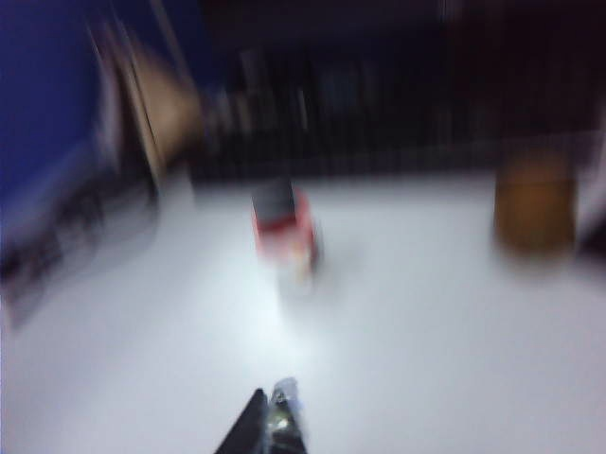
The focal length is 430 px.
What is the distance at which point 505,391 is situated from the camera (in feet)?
0.837

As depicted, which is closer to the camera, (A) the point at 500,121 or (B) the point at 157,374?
(B) the point at 157,374

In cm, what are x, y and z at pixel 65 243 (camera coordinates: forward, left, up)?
(55.3, 31.0, -2.3)

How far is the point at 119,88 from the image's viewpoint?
1.787 feet

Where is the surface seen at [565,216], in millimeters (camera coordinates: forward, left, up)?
(314, -187, 7)

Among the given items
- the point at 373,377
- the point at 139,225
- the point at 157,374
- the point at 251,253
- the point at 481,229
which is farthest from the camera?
the point at 139,225

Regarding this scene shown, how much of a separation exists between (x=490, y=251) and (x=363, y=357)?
14.2cm

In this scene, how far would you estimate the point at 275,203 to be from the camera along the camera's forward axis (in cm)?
34.7

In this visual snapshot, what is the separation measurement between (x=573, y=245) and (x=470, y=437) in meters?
0.180

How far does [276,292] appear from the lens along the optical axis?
376mm

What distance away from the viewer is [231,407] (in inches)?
11.50

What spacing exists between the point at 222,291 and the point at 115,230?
0.237 meters

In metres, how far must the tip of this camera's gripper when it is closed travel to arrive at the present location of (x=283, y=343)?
0.238

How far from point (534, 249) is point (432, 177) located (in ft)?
0.416

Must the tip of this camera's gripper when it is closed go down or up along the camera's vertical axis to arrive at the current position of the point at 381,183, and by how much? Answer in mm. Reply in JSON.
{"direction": "up", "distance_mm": 80}

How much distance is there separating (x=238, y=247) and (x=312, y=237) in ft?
0.368

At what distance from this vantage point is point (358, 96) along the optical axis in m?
0.583

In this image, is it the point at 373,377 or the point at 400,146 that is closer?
the point at 373,377

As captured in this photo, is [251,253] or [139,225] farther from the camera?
[139,225]

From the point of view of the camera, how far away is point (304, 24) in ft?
1.615

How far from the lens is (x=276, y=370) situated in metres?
0.309

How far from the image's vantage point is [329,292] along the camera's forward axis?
14.18 inches

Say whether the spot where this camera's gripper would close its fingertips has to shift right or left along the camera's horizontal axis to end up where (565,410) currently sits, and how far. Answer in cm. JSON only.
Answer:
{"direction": "right", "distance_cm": 15.1}

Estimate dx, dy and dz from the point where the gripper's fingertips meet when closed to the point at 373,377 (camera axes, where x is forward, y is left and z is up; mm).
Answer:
(188, -52, -63)

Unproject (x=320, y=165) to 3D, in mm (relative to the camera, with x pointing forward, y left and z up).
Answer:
(474, -13, 67)

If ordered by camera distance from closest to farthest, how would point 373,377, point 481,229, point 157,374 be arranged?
point 373,377, point 157,374, point 481,229

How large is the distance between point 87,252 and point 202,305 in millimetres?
225
